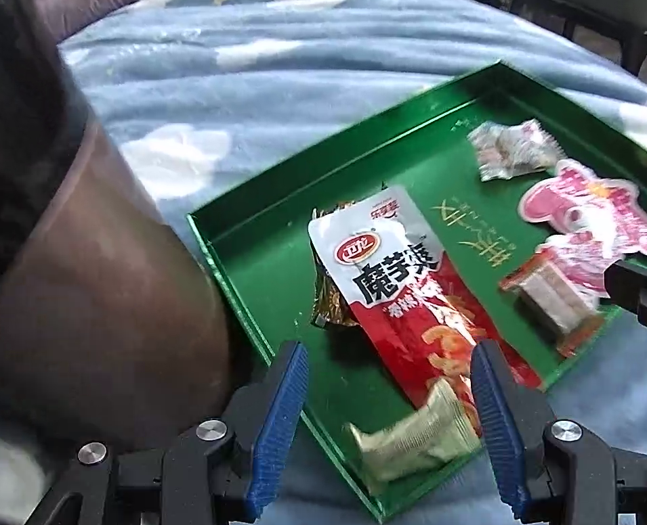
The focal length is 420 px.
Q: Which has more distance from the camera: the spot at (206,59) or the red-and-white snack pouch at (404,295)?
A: The spot at (206,59).
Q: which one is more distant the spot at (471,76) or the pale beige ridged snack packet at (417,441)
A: The spot at (471,76).
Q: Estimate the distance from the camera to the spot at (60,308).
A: 10.9 centimetres.
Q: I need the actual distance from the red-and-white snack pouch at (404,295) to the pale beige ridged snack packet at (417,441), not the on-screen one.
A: 7.3 centimetres.
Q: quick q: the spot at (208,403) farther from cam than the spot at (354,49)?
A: No.
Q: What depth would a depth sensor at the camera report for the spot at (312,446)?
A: 19.6 centimetres.
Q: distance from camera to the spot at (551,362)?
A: 19.4 centimetres.
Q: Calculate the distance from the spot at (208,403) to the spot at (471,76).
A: 31.9 centimetres.
